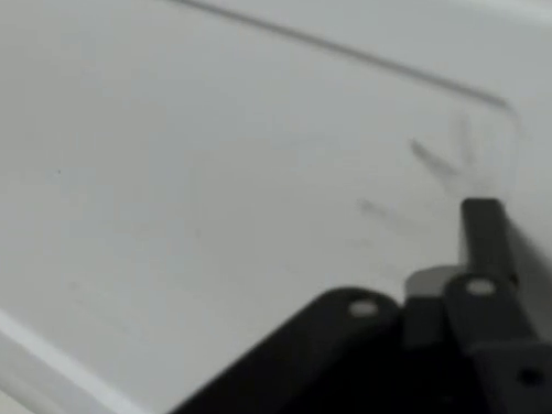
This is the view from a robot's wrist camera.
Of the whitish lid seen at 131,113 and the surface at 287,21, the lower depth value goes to the surface at 287,21.
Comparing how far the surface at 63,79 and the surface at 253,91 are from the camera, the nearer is the surface at 253,91.
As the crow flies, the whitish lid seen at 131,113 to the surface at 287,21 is 6.7 cm.
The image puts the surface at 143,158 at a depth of 23.1 cm.
